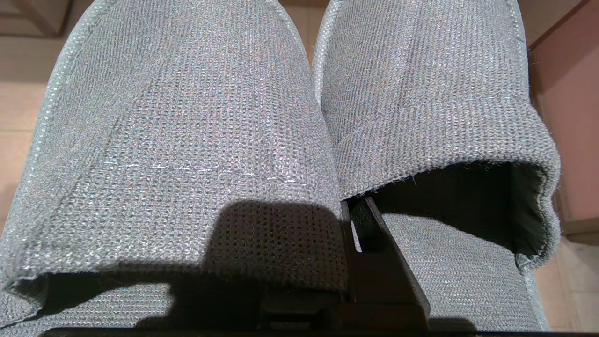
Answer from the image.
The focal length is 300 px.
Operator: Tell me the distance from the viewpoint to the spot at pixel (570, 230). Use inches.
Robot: 25.2 inches
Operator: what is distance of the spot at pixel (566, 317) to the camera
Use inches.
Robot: 24.0 inches
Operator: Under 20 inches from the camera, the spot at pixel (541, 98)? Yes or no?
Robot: no
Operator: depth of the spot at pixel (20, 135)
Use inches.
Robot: 26.1 inches
